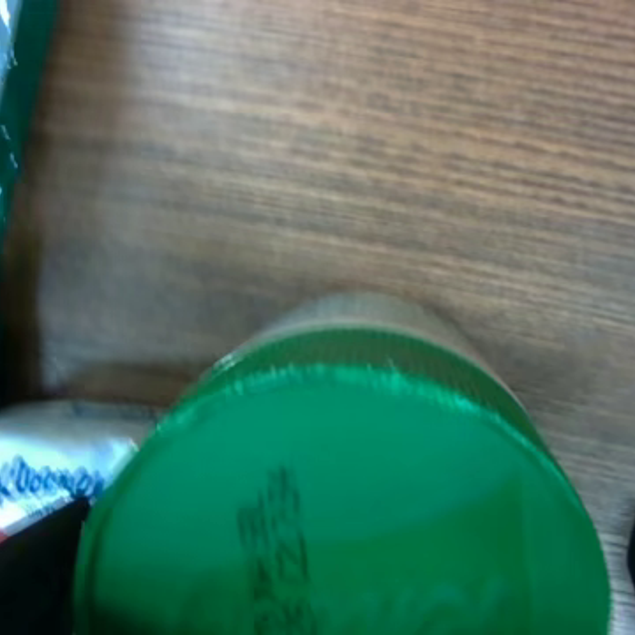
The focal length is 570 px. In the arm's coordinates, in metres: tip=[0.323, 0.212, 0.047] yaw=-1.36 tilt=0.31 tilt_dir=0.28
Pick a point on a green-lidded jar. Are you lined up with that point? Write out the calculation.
Green-lidded jar: pixel (334, 477)
Spot straight below the gripper: (359, 526)
Error right in the image ≈ -0.002 m
Error up in the image ≈ 0.020 m
Image right, in the arm's axes = (cos(yaw), sin(yaw)) = (cos(-1.36), sin(-1.36)) = (0.209, -0.978)
Image up, in the arm's axes = (-sin(yaw), cos(yaw)) = (0.978, 0.209)
Move = error right × image right + error up × image up = -0.002 × (0.209, -0.978) + 0.020 × (0.978, 0.209) = (0.019, 0.006) m
Goal = tip + move = (0.323, 0.212) + (0.019, 0.006) = (0.342, 0.218) m
Length of the move = √(0.019² + 0.006²) = 0.01992 m
Lined up (within 0.02 m)? 0.01992 < 0.02, so yes
